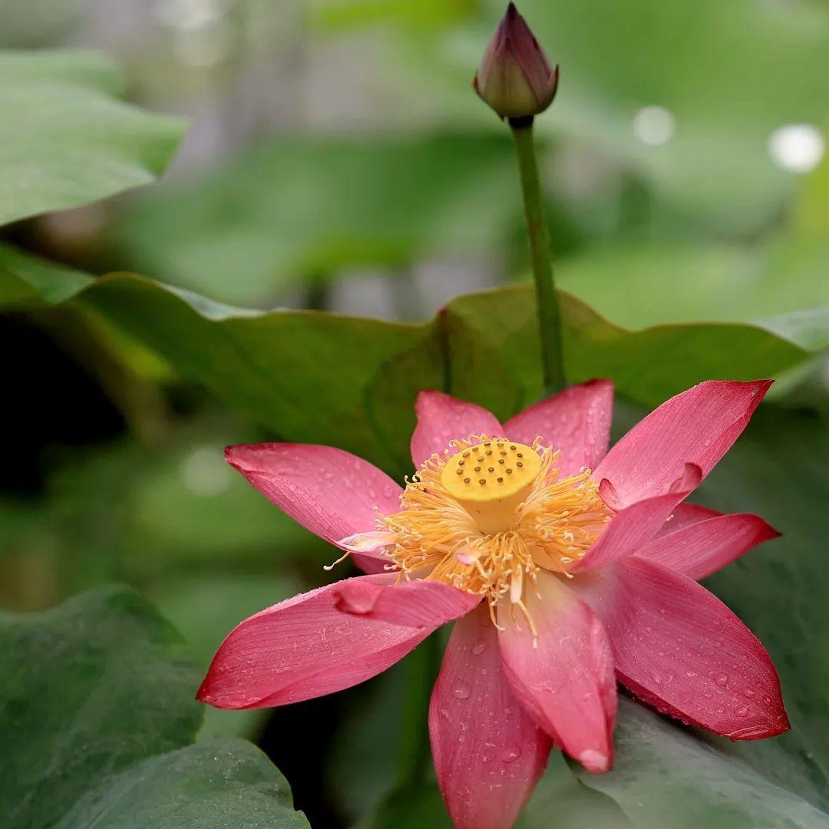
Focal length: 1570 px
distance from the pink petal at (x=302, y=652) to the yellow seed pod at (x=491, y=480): 7.5 centimetres
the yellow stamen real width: 6.8 centimetres
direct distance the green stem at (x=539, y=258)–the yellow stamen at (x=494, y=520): 10.1 centimetres
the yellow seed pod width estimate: 2.7 centimetres
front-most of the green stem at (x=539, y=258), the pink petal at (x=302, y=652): the pink petal
